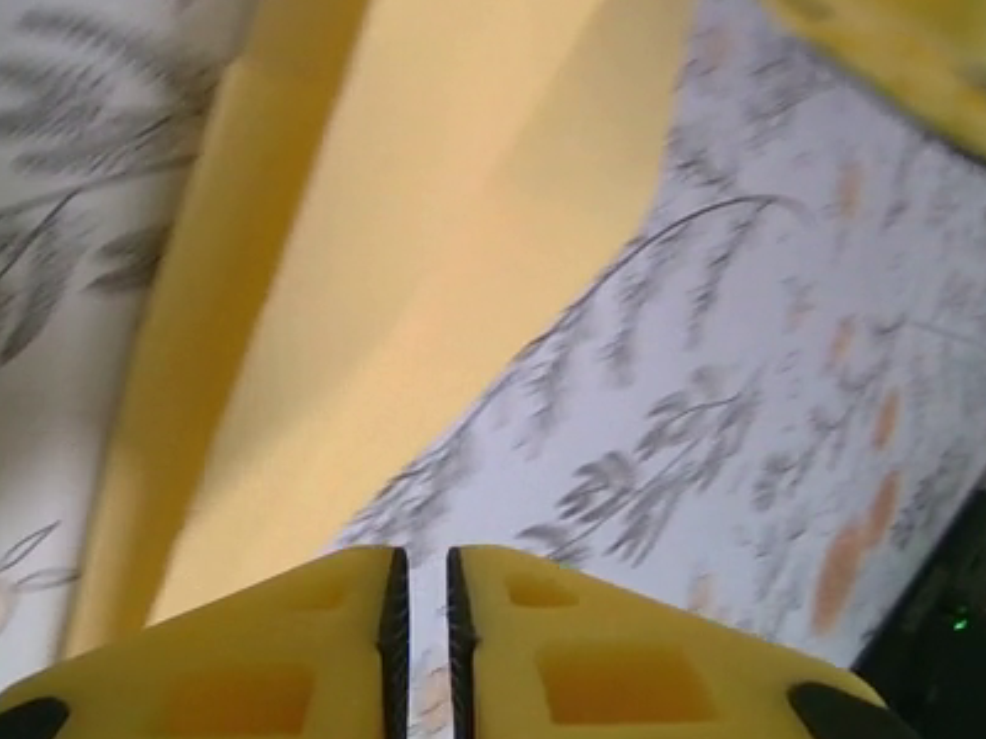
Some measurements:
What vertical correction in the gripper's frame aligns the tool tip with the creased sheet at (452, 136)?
Up: 2.4 centimetres.
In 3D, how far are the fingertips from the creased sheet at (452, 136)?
6.6 centimetres.
